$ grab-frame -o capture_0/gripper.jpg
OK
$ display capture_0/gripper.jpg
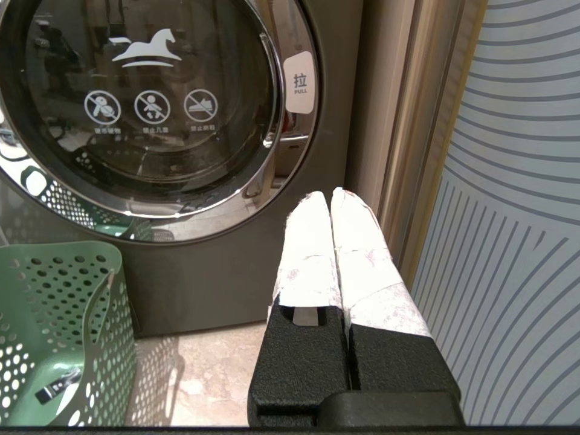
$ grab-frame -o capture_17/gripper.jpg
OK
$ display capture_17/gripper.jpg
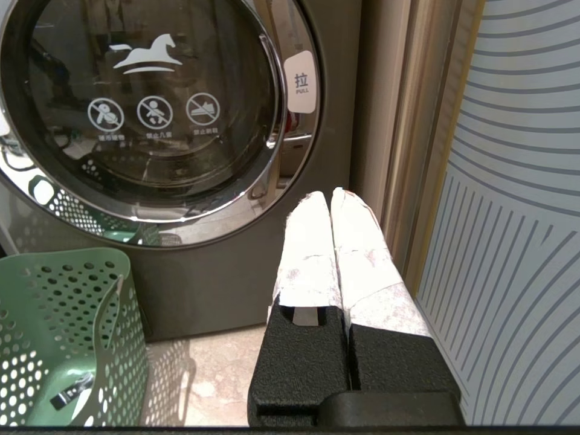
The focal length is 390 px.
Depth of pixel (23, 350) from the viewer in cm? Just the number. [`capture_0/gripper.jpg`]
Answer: 82
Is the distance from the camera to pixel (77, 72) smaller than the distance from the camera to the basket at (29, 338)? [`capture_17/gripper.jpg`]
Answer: Yes.
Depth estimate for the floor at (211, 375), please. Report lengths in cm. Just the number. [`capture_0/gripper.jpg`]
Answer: 85
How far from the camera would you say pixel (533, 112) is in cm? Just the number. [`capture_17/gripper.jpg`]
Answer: 25
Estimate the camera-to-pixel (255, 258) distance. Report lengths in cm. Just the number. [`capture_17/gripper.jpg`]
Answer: 82
